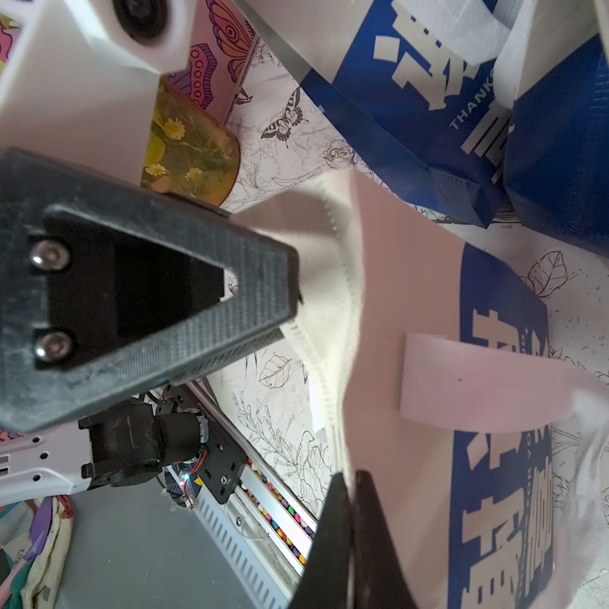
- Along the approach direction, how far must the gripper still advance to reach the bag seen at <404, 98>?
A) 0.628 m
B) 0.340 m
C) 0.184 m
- C
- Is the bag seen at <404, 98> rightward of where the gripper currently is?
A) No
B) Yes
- B
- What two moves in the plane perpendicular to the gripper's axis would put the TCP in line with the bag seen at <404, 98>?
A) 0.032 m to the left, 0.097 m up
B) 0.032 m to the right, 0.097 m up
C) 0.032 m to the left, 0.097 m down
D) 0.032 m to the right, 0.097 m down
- B
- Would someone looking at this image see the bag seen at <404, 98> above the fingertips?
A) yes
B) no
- A
